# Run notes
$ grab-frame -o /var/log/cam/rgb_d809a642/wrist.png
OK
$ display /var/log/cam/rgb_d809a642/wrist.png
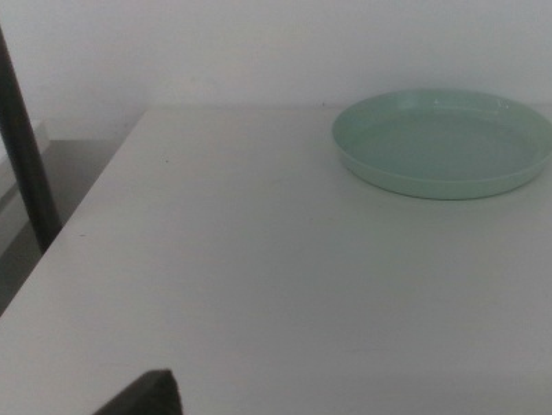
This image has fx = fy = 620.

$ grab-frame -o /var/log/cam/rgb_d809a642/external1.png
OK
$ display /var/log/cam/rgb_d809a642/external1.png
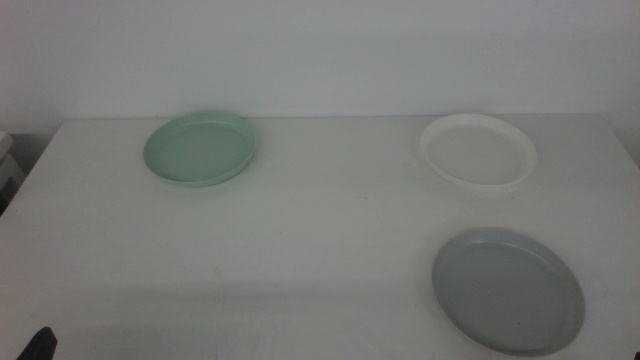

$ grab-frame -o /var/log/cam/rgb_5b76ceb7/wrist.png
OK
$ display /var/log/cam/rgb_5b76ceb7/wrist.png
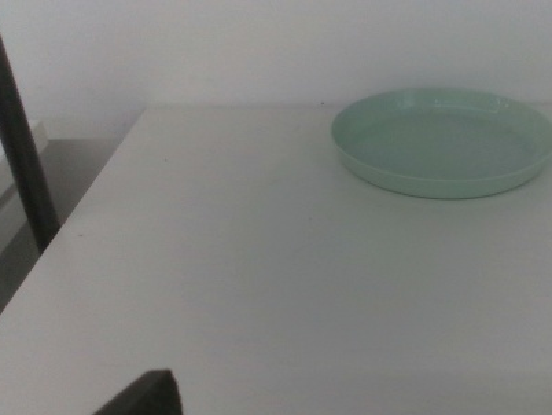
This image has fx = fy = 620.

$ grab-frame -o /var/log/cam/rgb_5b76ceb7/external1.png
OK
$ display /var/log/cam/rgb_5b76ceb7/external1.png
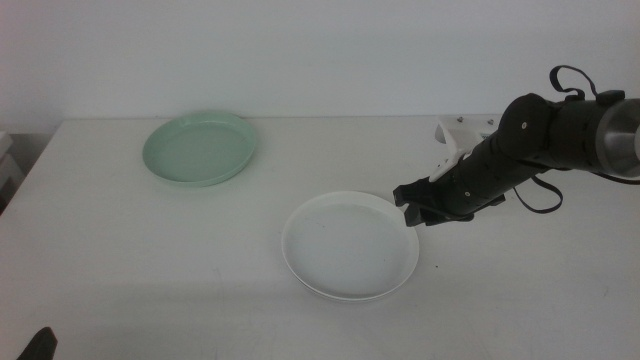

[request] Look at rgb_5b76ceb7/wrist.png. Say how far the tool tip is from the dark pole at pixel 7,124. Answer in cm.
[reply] 37 cm
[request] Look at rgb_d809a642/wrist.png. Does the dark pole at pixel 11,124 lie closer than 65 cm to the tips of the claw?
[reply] yes
